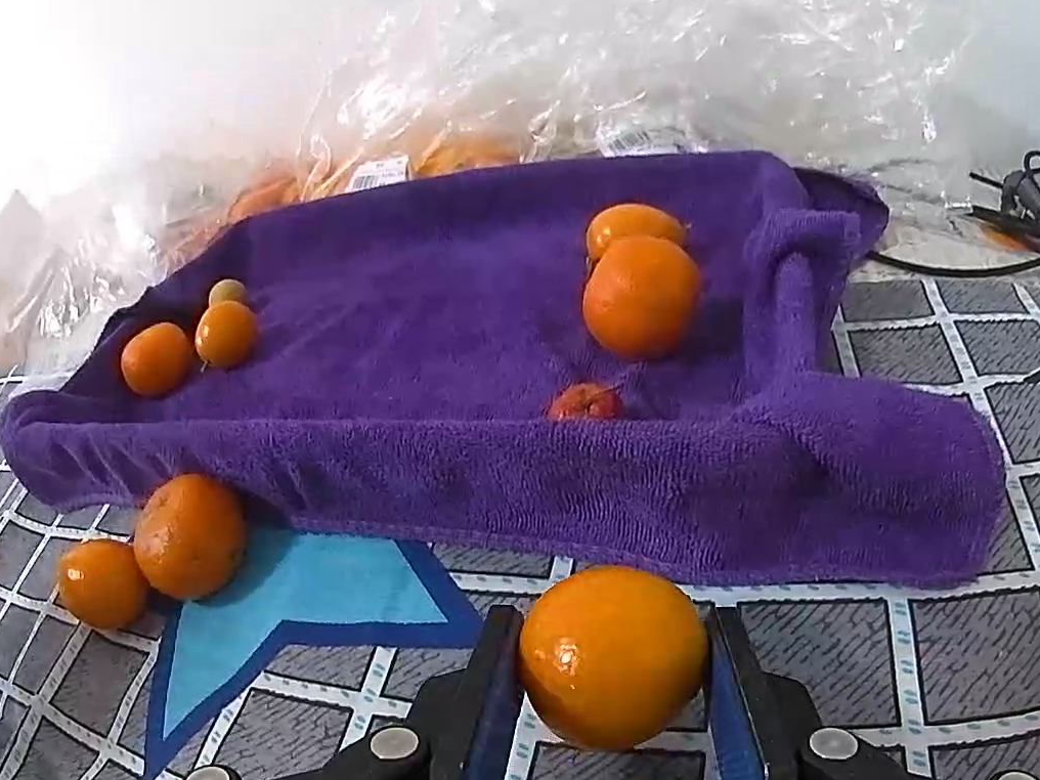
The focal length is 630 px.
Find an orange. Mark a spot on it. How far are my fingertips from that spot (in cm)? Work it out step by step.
Where the fingertips would meet: at (619, 637), depth ≈ 12.9 cm
Orange: at (614, 656), depth ≈ 9.8 cm
Forward = object depth - fingertip depth = 9.8 - 12.9 = -3.1 cm
Right of the fingertips ≈ -0.1 cm
Down from the fingertips ≈ -0.6 cm
Straight-line distance = √(forward² + right² + down²) = √((-3.1)² + (-0.1)² + (-0.6)²) = 3.2 cm
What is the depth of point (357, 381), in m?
0.233
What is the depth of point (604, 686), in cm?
9.6
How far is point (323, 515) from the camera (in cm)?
17.7
